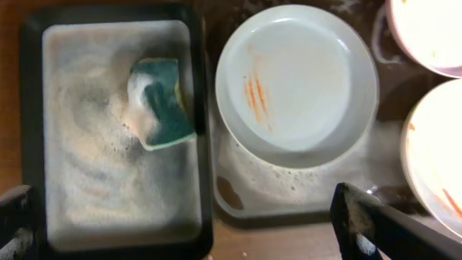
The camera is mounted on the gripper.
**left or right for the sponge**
left

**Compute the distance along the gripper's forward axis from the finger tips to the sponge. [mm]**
194

